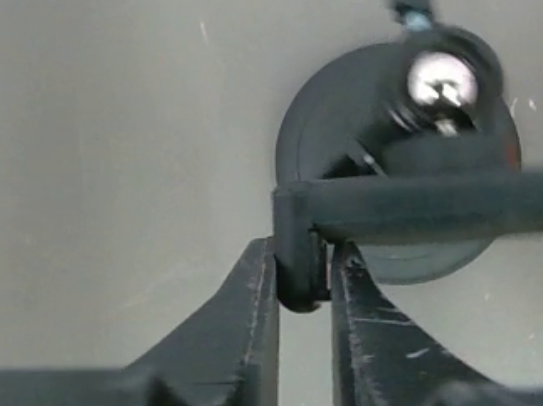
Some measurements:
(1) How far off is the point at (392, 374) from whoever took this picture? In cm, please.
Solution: Estimated at 7 centimeters.
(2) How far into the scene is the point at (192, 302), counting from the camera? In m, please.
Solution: Its depth is about 0.33 meters.
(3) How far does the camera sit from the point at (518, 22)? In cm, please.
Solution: 30 centimeters or so.
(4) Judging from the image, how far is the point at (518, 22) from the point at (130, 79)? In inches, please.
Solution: The distance is about 8 inches.
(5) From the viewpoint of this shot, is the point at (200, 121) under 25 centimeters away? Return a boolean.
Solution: False
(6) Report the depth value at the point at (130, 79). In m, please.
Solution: I'd estimate 0.34 meters.
